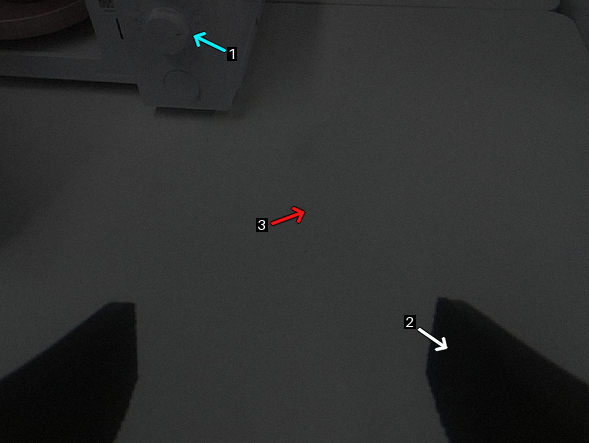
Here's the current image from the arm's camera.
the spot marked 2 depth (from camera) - 0.113 m.
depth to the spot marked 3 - 0.458 m.
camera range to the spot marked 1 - 0.453 m.
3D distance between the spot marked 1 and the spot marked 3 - 0.183 m.
